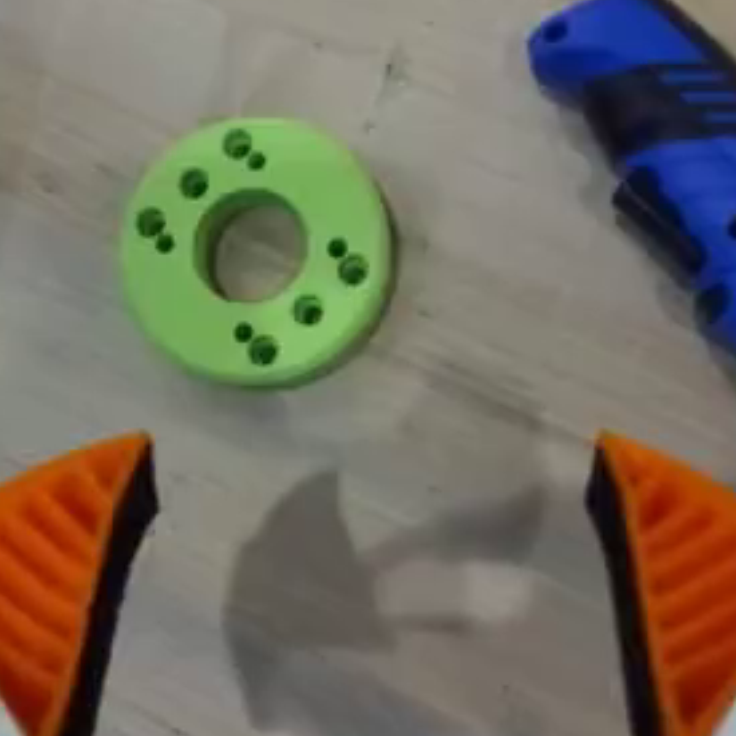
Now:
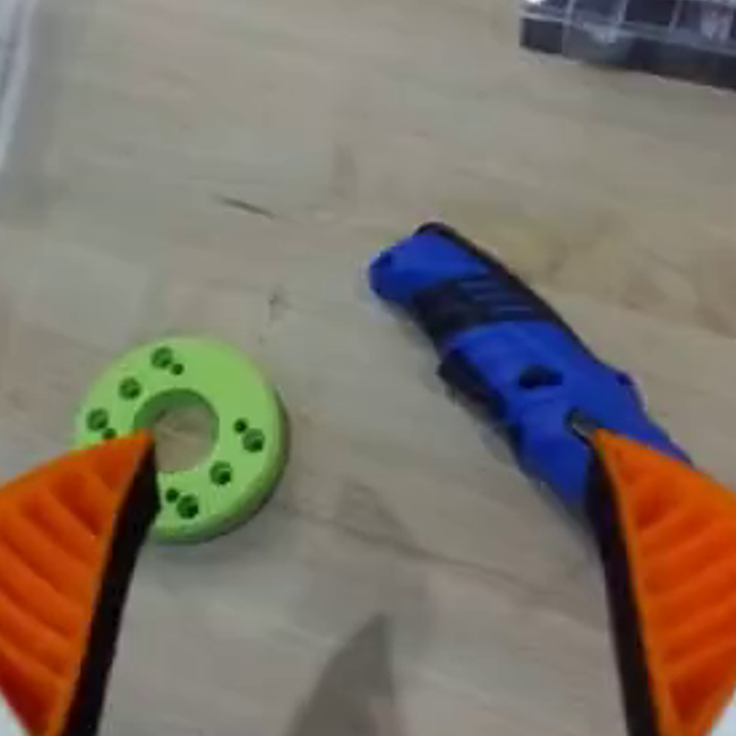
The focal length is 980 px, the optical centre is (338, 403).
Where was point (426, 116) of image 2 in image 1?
out of view
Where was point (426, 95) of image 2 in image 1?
out of view
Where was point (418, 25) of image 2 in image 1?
out of view
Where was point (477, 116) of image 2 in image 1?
out of view
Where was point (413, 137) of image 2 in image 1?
out of view
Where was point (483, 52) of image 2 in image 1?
out of view
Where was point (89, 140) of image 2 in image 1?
out of view
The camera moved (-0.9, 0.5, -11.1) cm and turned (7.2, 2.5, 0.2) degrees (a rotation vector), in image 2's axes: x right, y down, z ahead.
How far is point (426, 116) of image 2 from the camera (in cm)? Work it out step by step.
In image 1: out of view, so can't triangulate
Estimated depth ≈ 32.5 cm
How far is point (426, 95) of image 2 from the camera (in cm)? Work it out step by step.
In image 1: out of view, so can't triangulate
Estimated depth ≈ 32.7 cm
